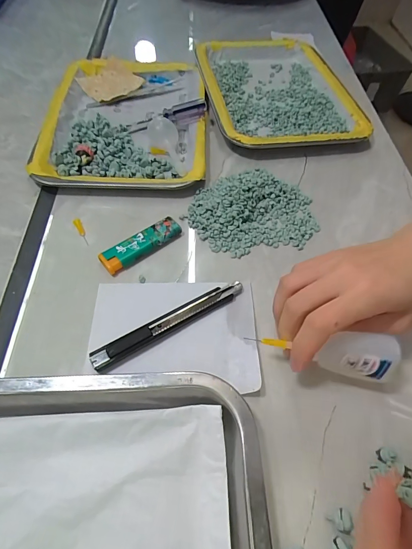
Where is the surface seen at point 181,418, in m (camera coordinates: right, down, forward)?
(-0.017, 0.098, 0.219)

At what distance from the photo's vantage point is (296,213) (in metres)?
0.343

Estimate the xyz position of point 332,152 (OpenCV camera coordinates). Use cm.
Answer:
(16.0, -15.4, 40.6)

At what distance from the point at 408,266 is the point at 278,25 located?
69.0cm

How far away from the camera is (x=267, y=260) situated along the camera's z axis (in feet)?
1.007

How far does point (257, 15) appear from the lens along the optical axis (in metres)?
0.707

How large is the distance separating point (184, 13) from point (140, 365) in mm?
900

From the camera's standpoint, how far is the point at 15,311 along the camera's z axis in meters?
0.269

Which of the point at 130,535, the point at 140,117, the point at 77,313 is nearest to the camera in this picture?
the point at 130,535

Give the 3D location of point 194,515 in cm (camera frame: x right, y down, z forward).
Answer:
(-0.7, 14.5, 19.4)

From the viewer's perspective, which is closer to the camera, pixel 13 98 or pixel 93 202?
pixel 93 202

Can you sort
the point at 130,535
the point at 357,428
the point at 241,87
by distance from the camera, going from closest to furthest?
the point at 130,535 < the point at 357,428 < the point at 241,87

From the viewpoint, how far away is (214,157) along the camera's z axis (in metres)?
0.393

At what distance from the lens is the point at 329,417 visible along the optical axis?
0.233m

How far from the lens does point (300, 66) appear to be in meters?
0.533

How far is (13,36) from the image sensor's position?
57.3 centimetres

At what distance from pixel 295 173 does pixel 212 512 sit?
33.8cm

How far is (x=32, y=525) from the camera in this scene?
18.8 centimetres

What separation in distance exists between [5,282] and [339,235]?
323 millimetres

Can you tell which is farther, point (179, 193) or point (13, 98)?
point (13, 98)

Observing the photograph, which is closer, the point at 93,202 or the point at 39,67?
the point at 93,202

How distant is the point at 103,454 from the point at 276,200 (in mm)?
276

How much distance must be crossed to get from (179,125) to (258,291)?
0.247 m
